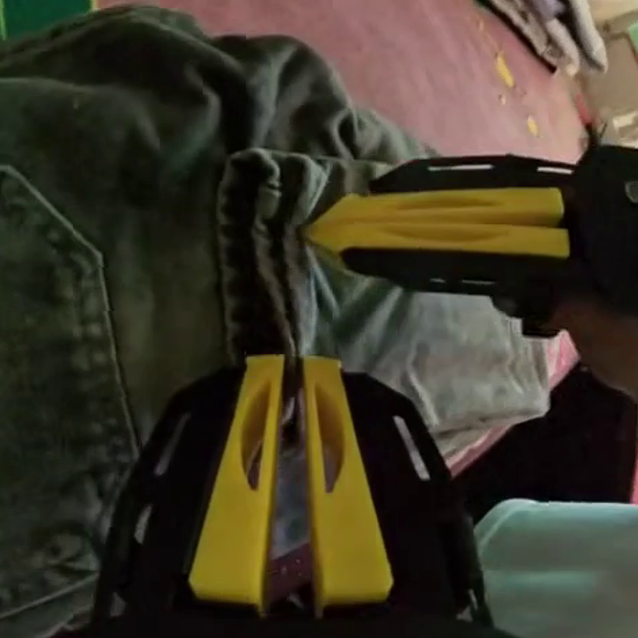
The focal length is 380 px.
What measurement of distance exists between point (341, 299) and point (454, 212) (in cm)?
8.1

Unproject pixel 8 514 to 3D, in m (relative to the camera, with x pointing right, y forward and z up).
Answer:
(-0.115, 0.098, -0.069)

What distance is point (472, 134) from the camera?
37.5 centimetres

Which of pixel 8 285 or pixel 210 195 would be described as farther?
pixel 210 195

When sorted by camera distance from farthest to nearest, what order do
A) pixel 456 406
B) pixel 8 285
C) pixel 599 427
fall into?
pixel 599 427 → pixel 456 406 → pixel 8 285

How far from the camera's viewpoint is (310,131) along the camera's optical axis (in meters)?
0.19

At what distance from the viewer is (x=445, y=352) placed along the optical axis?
24.8cm

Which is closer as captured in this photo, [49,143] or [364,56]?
[49,143]

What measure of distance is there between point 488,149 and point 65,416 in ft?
1.52

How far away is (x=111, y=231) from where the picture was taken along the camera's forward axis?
136 millimetres

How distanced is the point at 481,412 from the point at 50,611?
299 millimetres

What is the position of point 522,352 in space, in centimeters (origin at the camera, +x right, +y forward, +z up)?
(18.6, 31.9, -2.6)

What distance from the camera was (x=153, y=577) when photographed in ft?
0.18

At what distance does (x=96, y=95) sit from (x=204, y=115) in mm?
47

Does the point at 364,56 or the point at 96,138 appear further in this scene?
the point at 364,56

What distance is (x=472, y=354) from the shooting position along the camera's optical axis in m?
0.27

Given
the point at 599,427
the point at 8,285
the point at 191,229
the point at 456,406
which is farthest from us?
the point at 599,427

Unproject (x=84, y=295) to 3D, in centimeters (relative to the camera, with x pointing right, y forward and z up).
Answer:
(-9.0, 12.9, 1.1)

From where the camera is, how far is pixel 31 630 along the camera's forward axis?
9.0 centimetres

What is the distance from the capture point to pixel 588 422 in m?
0.74

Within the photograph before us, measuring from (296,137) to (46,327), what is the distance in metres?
0.14

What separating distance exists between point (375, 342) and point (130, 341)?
126mm

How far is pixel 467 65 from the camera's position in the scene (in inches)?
15.98
